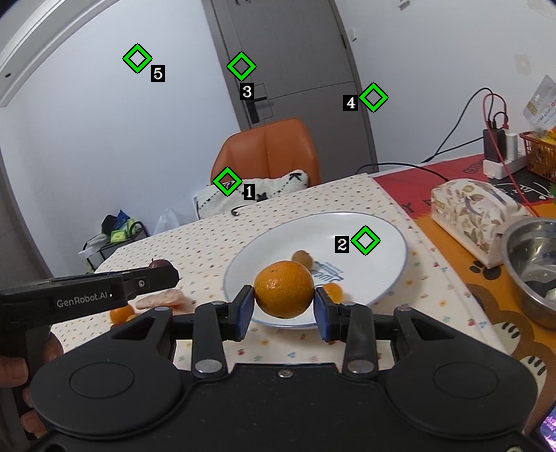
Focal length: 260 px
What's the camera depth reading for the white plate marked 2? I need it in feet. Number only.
1.1
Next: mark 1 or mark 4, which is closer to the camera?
mark 1
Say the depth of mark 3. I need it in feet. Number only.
4.9
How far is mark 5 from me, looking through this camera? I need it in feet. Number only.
4.5
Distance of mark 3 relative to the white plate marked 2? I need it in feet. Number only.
5.5
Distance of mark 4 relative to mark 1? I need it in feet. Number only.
3.7
